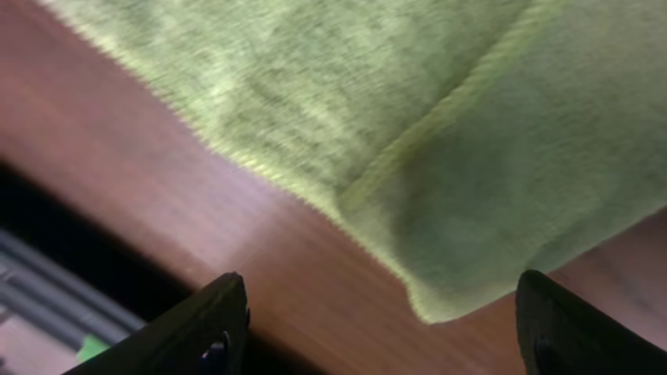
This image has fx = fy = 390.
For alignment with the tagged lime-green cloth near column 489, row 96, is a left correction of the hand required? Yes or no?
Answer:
No
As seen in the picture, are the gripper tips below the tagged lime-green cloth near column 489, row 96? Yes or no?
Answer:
Yes
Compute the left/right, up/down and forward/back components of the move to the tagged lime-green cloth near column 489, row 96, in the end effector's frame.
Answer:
Right 28 millimeters, then up 46 millimeters, then forward 21 millimeters
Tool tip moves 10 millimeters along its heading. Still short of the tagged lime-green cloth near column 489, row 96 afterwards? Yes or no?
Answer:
Yes
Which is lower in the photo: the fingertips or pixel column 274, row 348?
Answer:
Pixel column 274, row 348
